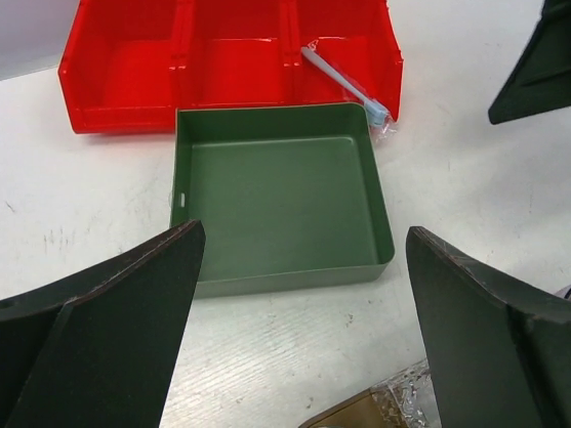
What's the actual width across the green box? Reply in plain English.
The breadth of the green box is about 20.4 cm.
What's the z-distance of the green box from the camera? Reply in plain English.
Along the camera's viewing axis, the green box is 44.6 cm out.
